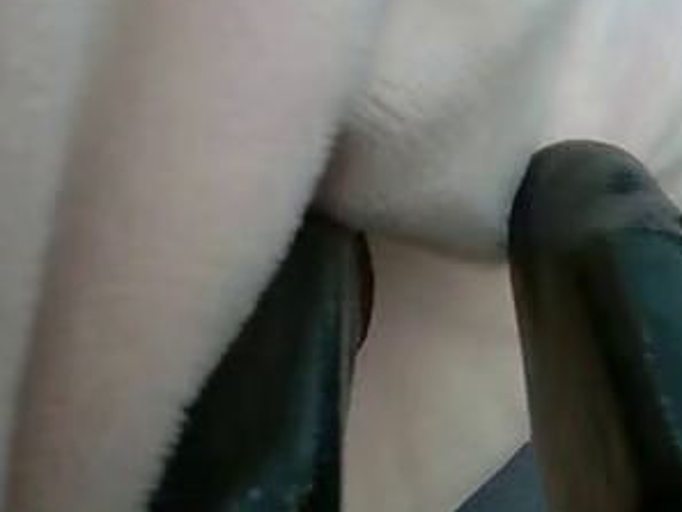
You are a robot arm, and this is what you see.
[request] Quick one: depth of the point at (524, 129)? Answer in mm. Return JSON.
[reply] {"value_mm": 85}
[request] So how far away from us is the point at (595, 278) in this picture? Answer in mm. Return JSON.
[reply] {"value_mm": 66}
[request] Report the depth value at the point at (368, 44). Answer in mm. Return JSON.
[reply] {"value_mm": 63}
